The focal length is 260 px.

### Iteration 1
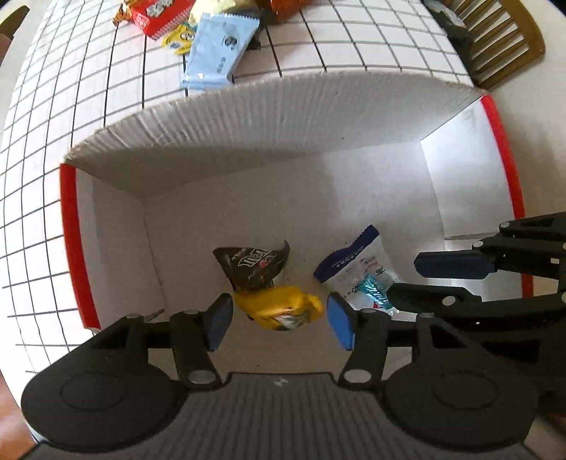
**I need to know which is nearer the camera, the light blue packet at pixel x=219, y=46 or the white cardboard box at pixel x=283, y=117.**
The white cardboard box.

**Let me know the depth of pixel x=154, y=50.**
22.2 centimetres.


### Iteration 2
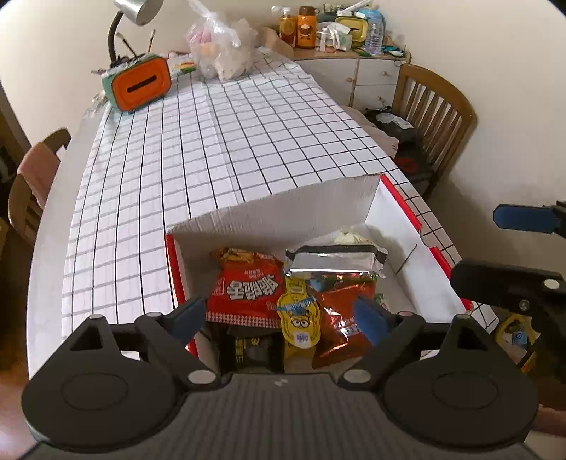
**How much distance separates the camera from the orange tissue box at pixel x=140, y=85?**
60.1 centimetres.

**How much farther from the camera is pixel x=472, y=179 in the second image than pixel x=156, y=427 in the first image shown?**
83.6 centimetres.

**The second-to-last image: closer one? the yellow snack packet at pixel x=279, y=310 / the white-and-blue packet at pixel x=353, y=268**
The yellow snack packet.

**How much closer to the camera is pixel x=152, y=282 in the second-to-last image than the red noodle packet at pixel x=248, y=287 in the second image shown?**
10.6 centimetres.

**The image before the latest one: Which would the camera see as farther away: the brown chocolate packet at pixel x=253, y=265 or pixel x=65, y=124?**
Pixel x=65, y=124.

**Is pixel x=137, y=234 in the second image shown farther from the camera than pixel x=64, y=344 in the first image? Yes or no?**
Yes.

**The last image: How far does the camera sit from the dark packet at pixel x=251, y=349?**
27.6 centimetres.

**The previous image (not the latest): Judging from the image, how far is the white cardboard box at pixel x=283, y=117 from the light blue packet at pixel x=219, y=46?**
12.8 centimetres.

